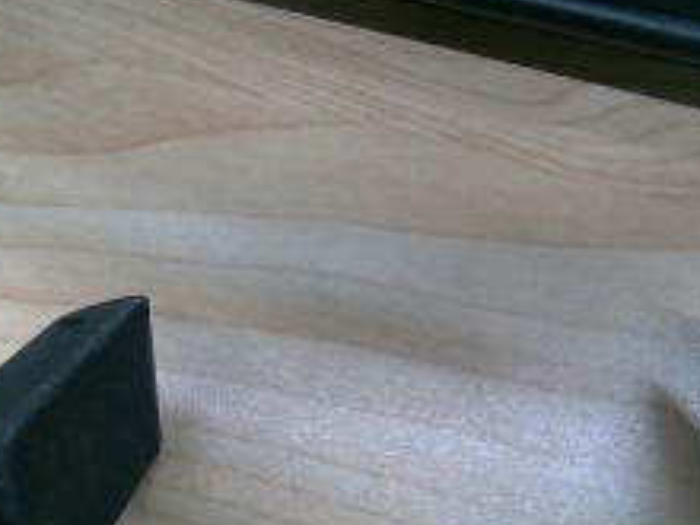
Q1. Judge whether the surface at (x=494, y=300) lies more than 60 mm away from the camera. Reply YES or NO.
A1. YES

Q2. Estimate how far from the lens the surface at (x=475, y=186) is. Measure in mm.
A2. around 120 mm

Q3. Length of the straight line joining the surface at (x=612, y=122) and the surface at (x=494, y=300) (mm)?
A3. around 42 mm

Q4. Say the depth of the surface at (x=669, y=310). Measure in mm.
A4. around 106 mm

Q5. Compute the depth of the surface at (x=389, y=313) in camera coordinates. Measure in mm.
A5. around 110 mm

